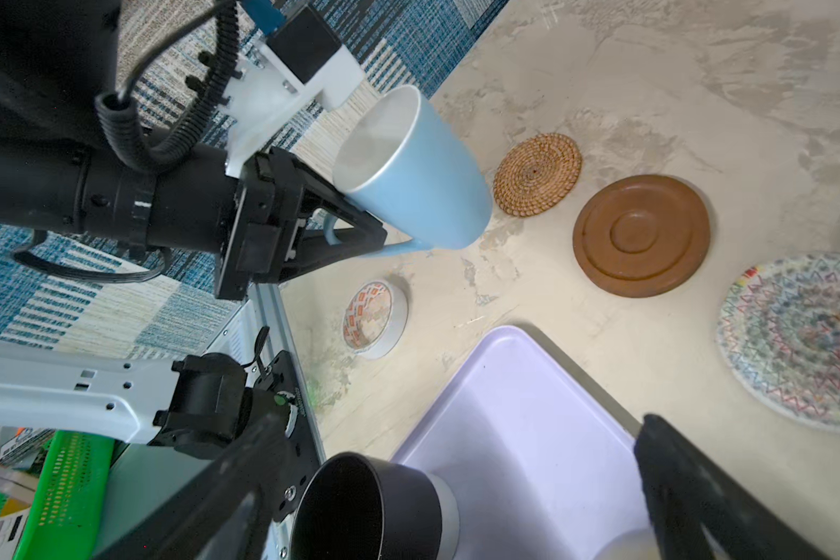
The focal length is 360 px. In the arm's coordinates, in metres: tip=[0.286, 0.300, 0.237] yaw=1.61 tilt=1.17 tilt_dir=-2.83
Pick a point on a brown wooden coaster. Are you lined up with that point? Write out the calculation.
Brown wooden coaster: pixel (640, 238)
Where the gripper would land if lowered vertically: (638, 491)
Offset right in the picture ≈ 0.050 m
Offset up in the picture ≈ 0.173 m
Picture right, in the arm's axes = (cos(yaw), sin(yaw)) = (cos(1.61), sin(1.61)) = (-0.039, 0.999)
Picture up, in the arm's axes = (-sin(yaw), cos(yaw)) = (-0.999, -0.039)
Move = offset right × picture right + offset up × picture up = 0.050 × (-0.039, 0.999) + 0.173 × (-0.999, -0.039) = (-0.175, 0.043) m
New position = tip + move = (0.286, 0.300) + (-0.175, 0.043) = (0.111, 0.343) m
Distance to move = √((-0.175)² + 0.043²) = 0.180 m
Lined up (within 0.02 m)? 0.180 ≥ 0.02, so no
